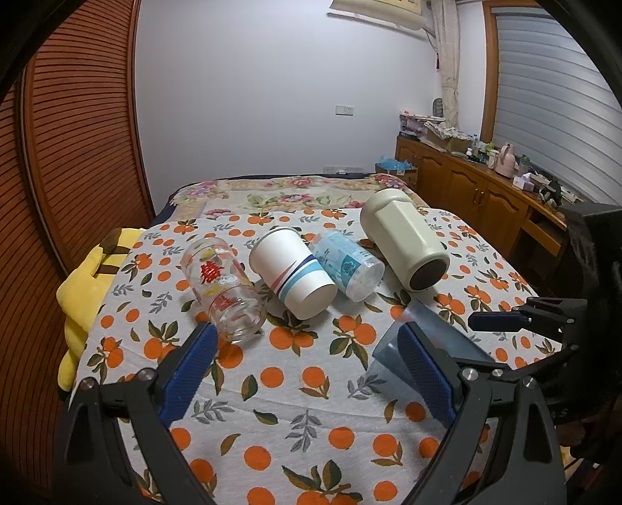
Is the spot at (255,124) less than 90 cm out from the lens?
No.
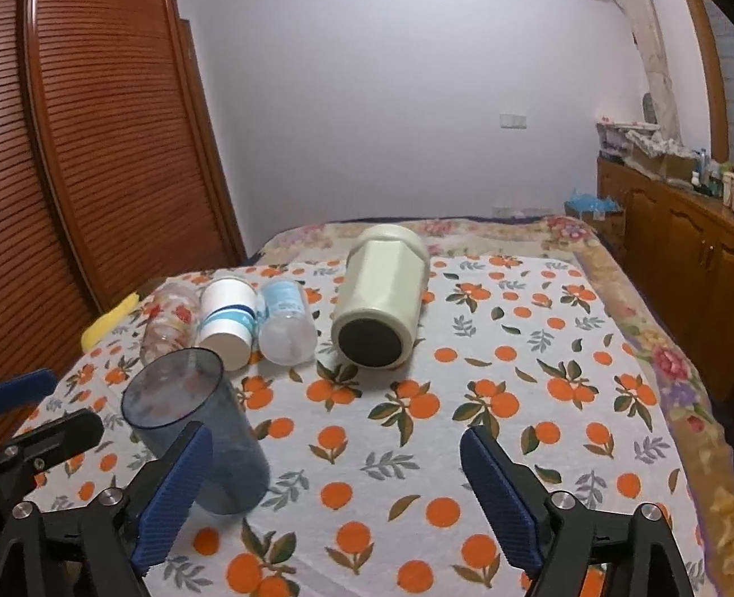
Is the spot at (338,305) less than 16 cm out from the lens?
No.
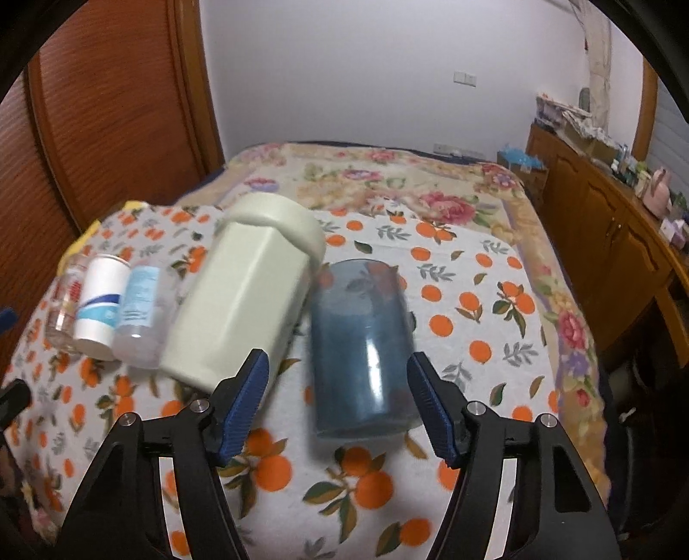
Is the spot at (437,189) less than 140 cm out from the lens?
Yes.
